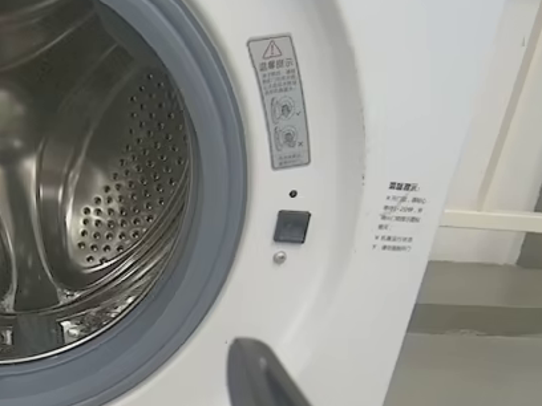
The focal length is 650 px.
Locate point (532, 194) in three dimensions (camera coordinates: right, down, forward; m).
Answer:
(0.659, -0.008, 1.898)

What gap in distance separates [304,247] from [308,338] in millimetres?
66

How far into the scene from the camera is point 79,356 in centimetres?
44.7

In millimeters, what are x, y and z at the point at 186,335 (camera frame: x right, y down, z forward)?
(-56, 92, 446)

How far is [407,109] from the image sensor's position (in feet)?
1.425

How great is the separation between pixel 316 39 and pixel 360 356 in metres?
0.218

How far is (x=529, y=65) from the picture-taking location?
1550mm

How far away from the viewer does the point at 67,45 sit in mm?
672

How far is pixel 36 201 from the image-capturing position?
0.733m

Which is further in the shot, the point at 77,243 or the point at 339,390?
the point at 77,243

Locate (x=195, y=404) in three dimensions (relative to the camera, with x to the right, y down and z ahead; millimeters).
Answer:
(-51, 149, 468)

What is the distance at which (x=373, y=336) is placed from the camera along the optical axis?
1.567 feet

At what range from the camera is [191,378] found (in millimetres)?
462

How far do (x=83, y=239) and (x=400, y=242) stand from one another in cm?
41.9

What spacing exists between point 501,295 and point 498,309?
8.0 cm

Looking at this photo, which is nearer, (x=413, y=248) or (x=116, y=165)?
(x=413, y=248)

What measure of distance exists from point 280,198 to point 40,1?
36.3cm

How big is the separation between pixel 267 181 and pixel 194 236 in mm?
59

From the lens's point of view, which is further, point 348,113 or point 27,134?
point 27,134

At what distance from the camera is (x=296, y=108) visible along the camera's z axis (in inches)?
16.90

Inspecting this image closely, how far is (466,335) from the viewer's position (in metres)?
1.554
